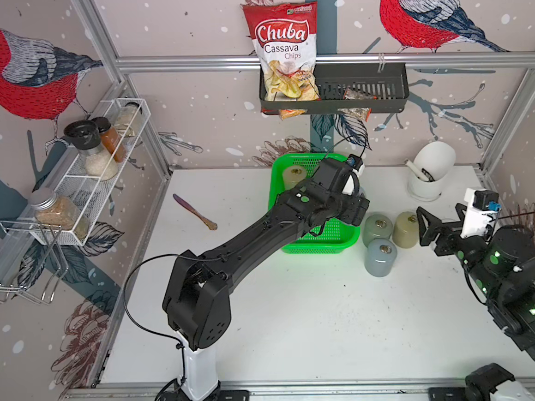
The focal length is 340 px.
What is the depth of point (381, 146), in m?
1.228
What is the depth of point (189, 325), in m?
0.487
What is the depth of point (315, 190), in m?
0.655
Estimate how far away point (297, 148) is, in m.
1.220
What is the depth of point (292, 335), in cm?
85.1
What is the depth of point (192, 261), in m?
0.489
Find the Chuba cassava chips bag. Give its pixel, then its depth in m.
(286, 59), 0.851 m
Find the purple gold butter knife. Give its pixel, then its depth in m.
(182, 202), 1.130 m
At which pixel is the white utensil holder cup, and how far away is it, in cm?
(439, 158), 107.7 cm
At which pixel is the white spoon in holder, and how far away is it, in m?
(422, 176), 1.065 m
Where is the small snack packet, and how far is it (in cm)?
(352, 94), 92.5 cm
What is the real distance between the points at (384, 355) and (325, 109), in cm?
65.3
